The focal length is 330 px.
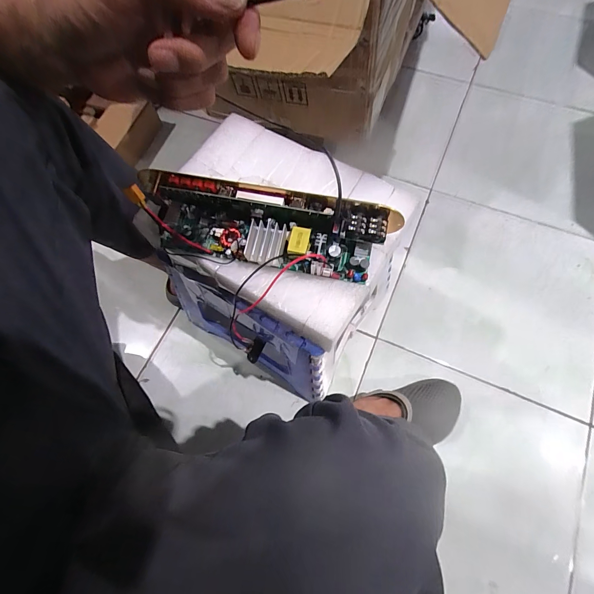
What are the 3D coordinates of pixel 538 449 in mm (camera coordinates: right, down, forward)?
(422, 266, 584)

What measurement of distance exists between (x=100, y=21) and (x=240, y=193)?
19.8 cm

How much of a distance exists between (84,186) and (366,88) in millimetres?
505

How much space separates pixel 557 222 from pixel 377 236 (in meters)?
0.66

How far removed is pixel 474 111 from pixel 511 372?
0.67 meters

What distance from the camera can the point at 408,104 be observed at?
918 mm

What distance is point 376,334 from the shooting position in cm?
67.7

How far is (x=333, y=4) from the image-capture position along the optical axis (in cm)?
40.4

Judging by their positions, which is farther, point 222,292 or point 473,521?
point 473,521

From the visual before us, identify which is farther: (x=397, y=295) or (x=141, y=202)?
(x=397, y=295)

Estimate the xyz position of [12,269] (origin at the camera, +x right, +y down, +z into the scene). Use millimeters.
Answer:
(-257, -25, 301)

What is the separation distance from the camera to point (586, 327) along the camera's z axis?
66.2cm

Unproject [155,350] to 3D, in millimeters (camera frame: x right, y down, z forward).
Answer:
(-286, 107, 674)

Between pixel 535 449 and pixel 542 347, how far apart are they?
19.1 centimetres

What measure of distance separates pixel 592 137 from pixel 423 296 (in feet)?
2.09

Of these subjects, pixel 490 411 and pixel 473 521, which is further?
pixel 490 411

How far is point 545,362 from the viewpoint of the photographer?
640 millimetres

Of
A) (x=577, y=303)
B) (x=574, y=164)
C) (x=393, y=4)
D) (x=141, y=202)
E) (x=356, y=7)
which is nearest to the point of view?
(x=141, y=202)

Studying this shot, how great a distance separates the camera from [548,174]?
80.4 cm

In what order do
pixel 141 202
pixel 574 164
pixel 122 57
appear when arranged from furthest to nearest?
pixel 574 164 > pixel 141 202 > pixel 122 57

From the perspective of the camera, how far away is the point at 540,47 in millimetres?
982

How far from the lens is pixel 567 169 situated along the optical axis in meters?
0.80

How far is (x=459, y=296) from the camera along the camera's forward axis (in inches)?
27.30
